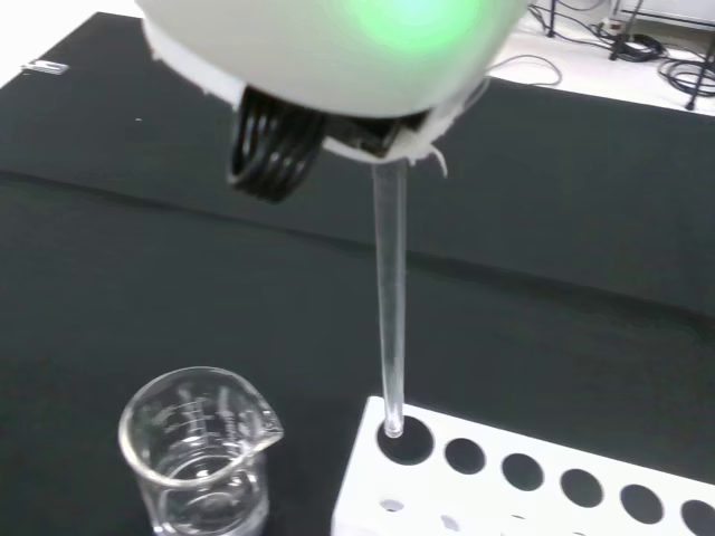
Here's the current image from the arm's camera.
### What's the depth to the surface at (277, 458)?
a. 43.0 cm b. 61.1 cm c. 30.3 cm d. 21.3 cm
a

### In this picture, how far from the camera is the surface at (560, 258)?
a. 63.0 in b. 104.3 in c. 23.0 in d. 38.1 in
c

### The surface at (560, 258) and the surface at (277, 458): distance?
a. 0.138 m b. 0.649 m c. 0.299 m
c

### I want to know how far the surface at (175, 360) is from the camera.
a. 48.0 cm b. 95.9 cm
a

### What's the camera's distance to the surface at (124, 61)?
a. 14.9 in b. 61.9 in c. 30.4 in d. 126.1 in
c

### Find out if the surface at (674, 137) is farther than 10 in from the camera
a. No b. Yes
b

